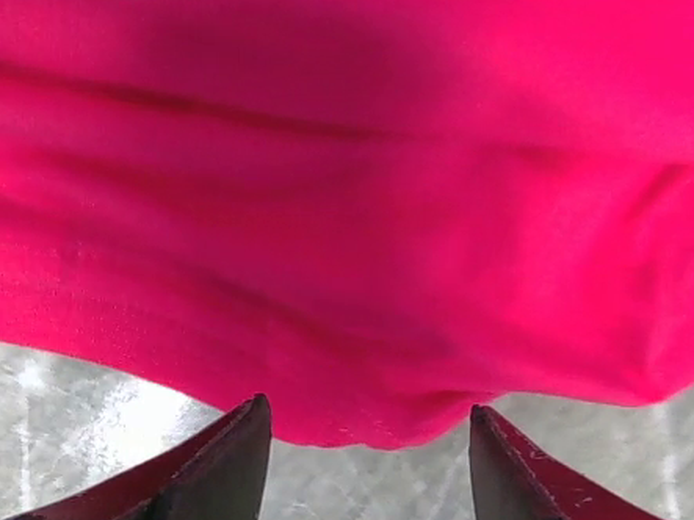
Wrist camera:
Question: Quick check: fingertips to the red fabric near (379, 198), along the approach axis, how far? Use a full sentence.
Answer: To be level with the red fabric near (379, 198), the gripper must still advance 1.9 inches.

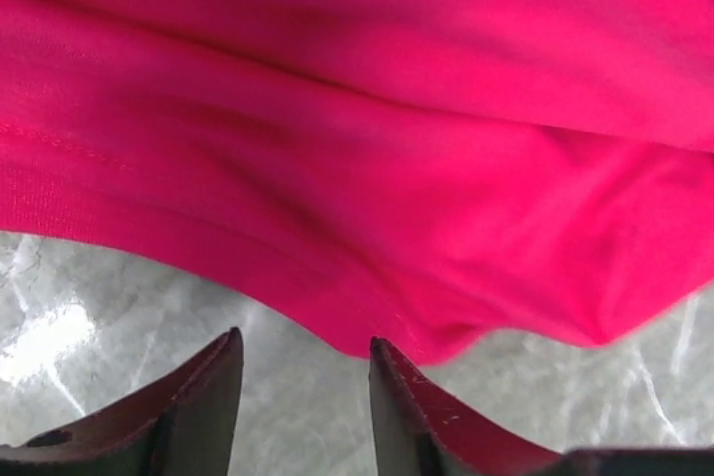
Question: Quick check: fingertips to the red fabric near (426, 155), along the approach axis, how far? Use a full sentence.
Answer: To be level with the red fabric near (426, 155), the gripper must still advance 2.1 inches.

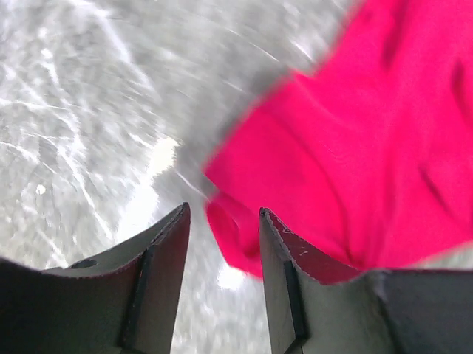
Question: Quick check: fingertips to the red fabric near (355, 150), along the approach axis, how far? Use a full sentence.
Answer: To be level with the red fabric near (355, 150), the gripper must still advance 3.2 inches.

